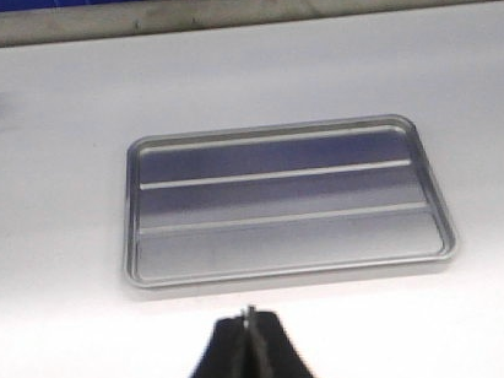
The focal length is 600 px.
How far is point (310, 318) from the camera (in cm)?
39.7
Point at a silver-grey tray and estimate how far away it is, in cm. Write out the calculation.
Position in the image: (296, 198)
Edges: (127, 214), (436, 186)
Apparent span = sqrt((436 - 127)^2 + (214 - 186)^2) = 310 px
Actual span ≈ 23.3 cm
Distance = focal length * actual span / apparent span = 600 * 23.3 / 310 = 45.1 cm
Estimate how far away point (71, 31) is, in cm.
59.9
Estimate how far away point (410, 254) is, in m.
0.42
